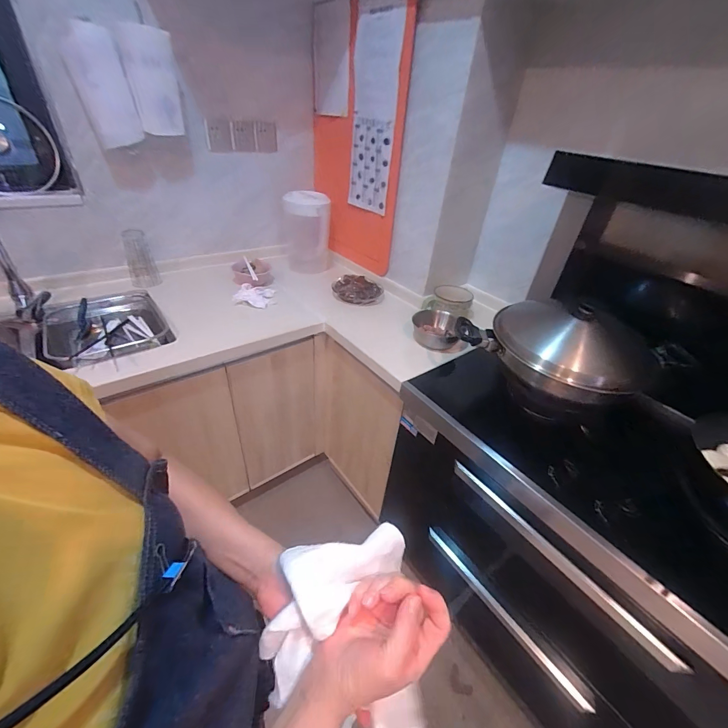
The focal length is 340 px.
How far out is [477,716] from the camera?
99.2 centimetres

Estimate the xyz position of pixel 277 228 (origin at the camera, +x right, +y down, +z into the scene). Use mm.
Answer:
(-368, -576, 1463)

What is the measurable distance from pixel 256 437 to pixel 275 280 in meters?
0.635

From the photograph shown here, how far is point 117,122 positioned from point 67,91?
0.439 ft

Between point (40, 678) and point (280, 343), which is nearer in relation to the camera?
point (40, 678)

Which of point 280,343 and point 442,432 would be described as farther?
point 280,343

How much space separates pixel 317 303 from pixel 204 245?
558mm

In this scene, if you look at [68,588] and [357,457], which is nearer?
[68,588]

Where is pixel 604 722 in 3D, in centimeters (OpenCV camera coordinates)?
(64.9, 96.7, 92.7)

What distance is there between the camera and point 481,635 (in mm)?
1133

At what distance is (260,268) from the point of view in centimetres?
130.6

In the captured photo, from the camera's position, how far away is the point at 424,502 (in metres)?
1.595

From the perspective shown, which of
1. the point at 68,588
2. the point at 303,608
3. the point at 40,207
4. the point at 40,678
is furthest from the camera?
the point at 40,207

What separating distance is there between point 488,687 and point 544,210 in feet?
4.790

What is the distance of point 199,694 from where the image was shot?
0.790 ft

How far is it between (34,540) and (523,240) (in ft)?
4.251

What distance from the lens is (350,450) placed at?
4.599 feet

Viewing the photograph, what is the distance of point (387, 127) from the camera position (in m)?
1.102

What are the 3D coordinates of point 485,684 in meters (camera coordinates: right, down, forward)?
(0.368, 0.975, 1.044)

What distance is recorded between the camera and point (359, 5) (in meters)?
1.104

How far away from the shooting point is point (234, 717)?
0.860 ft

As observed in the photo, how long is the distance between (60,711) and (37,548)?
0.255 feet

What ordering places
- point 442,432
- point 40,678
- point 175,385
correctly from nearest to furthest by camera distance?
point 40,678 < point 442,432 < point 175,385
